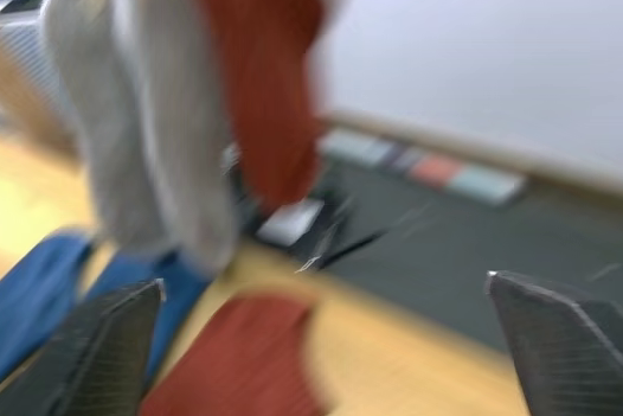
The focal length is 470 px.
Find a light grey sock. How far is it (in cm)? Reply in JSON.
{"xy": [161, 34], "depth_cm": 21.1}
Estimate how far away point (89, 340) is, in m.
0.070
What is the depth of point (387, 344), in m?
0.244
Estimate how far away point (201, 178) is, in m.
0.265
